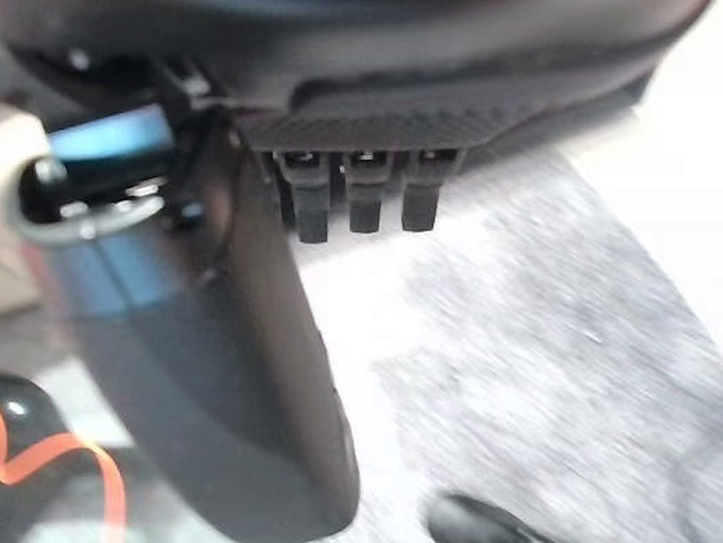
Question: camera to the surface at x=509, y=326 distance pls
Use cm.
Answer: roughly 60.4 centimeters

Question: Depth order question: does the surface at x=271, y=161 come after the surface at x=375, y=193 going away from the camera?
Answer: no

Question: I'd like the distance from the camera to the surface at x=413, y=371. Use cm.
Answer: roughly 60.5 centimeters

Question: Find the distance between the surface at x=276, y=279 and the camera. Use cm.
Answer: roughly 6.1 centimeters

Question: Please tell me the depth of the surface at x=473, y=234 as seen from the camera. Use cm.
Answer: roughly 68.0 centimeters

